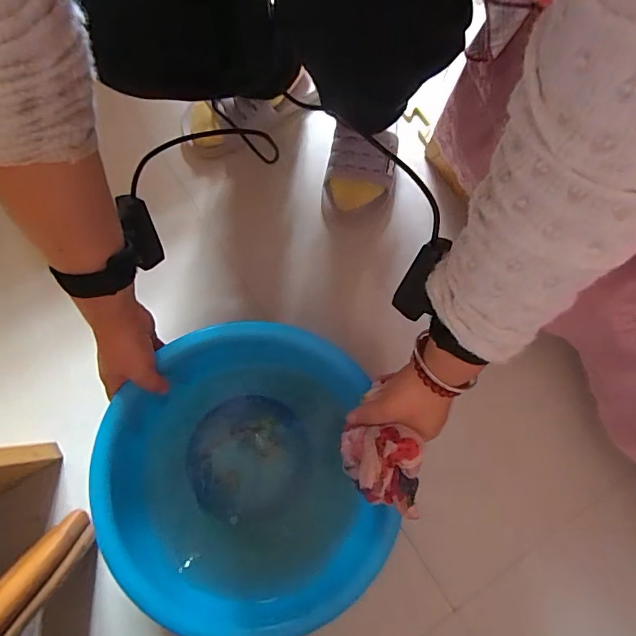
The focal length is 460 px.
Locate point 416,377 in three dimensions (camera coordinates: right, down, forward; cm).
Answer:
(8.6, 5.3, 40.5)

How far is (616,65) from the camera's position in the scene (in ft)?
0.613

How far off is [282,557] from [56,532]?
0.272 metres

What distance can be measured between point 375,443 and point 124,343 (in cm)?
25.8

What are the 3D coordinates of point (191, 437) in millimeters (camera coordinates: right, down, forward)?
(-152, 143, 544)

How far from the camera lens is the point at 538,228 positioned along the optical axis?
260 millimetres

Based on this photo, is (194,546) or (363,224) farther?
(363,224)

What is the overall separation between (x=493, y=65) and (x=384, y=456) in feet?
1.391

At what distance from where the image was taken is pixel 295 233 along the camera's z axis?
70.0 centimetres

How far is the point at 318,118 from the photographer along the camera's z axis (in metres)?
0.708

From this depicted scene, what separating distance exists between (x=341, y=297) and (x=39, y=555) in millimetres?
495

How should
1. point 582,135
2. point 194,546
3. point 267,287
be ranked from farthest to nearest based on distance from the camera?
point 267,287, point 194,546, point 582,135

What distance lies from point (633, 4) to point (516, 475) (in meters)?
0.709

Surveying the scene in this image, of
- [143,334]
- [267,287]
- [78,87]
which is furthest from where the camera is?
[267,287]

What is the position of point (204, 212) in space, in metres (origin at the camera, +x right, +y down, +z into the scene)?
(-0.178, -0.165, 0.708)

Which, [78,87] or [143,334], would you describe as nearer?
[78,87]

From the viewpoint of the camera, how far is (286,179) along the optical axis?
2.322 ft

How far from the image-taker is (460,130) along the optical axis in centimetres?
61.3

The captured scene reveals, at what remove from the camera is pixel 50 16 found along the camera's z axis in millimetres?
247

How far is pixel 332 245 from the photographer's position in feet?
2.299

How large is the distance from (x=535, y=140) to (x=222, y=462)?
0.472 metres

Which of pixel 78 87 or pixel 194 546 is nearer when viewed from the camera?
pixel 78 87

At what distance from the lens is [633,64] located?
182 millimetres
